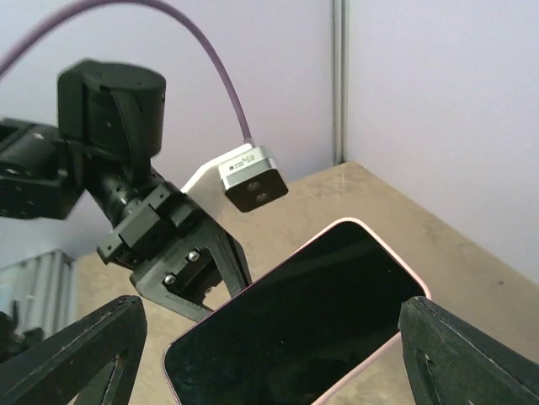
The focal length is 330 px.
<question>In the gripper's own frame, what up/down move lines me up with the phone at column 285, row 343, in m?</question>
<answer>down: 0.079 meters</answer>
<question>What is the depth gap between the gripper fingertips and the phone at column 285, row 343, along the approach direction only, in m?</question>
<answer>0.057 meters</answer>
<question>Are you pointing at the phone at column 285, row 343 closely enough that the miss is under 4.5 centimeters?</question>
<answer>no</answer>
